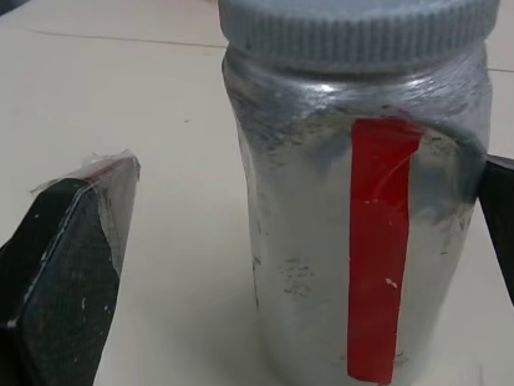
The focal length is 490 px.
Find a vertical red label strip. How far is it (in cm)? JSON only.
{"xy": [364, 212], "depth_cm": 8.8}
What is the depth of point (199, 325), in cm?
15.8
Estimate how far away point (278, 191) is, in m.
0.094
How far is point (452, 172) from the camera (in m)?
0.086
